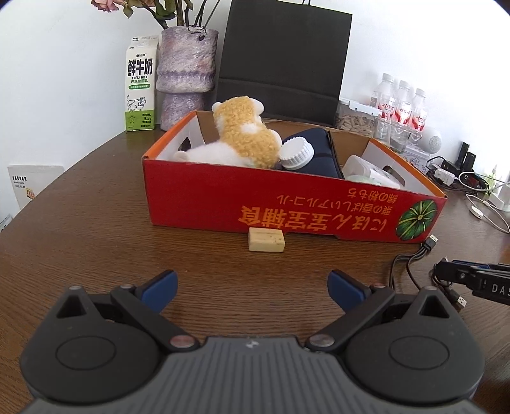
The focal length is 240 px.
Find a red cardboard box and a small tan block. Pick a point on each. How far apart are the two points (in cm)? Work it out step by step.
Red cardboard box: pixel (287, 203), depth ≈ 20.8 cm
Small tan block: pixel (266, 240), depth ≈ 20.9 cm
Offset in the image plane ≈ 3.7 cm
Depth offset = 20.9 − 20.8 = 0.1 cm
Distance = √(offset in the image plane² + depth offset²) = √(3.7² + 0.1²) = 3.7 cm
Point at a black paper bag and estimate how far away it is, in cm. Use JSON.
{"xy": [280, 60], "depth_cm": 40.8}
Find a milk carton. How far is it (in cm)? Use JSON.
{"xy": [140, 86], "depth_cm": 43.8}
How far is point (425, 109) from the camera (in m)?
0.502
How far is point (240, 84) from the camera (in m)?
0.437
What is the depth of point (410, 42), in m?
0.424
